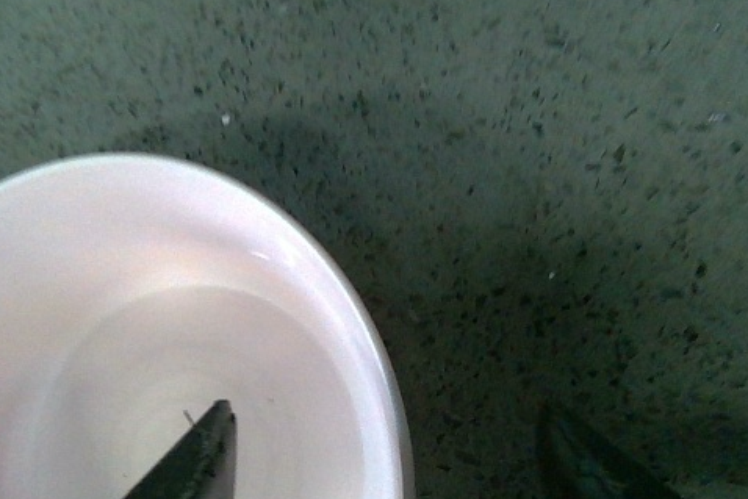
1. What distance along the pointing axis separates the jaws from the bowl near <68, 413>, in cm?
about 3.8cm
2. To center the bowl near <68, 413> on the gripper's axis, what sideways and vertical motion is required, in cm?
left 7.2cm; down 3.4cm
